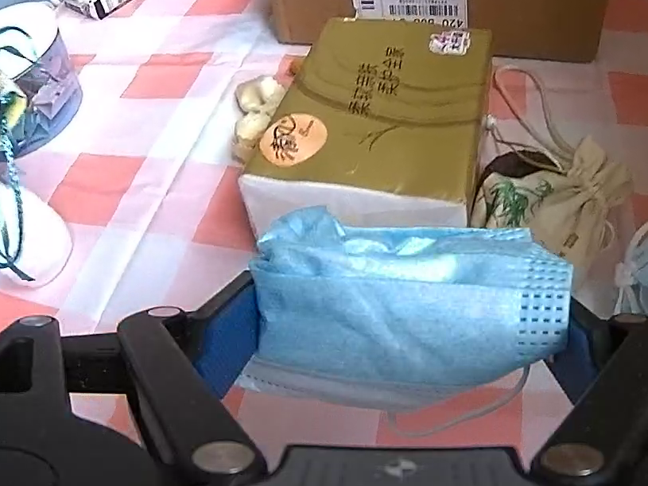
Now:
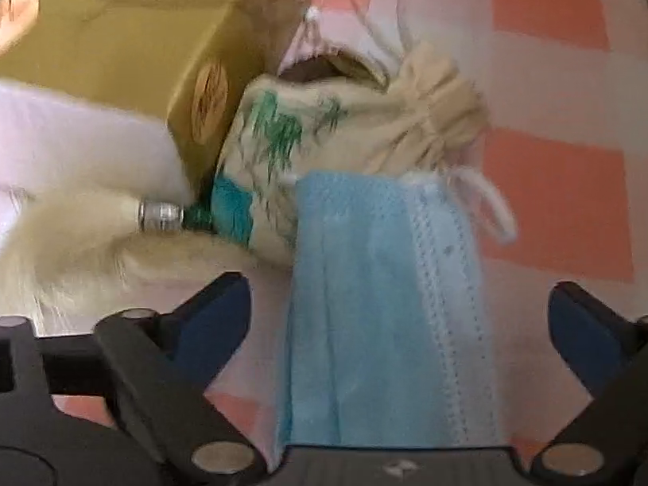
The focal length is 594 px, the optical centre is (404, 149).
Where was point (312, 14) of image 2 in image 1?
[491, 122]
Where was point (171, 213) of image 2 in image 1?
hidden
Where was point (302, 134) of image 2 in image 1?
[527, 207]
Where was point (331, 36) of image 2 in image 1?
[507, 137]
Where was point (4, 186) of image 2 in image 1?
hidden
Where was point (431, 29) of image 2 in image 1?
[574, 126]
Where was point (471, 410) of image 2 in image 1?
out of view
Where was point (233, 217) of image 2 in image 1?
hidden
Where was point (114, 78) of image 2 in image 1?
[416, 176]
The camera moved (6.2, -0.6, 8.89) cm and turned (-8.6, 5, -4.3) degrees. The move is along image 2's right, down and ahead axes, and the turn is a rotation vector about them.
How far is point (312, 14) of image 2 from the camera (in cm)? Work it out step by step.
Same point in image 1: (491, 122)
Lens distortion: small
With the camera's turn undone = (491, 122) rotated by (8.6, -5, 4.3) degrees = (445, 37)
Shift in x = 445 - 312 = 133 px
Pixels from centre = 445 - 404 = 41 px
Depth = (focal length × move right - pixels from centre × move ahead) / shift = (594 × 6.2 - 41 × 8.89) / 133 = (3682.8 - 364.49) / 133 = 3318.31 / 133 = 24.9 cm
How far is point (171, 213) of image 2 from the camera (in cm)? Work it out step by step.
Same point in image 1: hidden, so can't triangulate
Depth by eye ≈ 15.9 cm
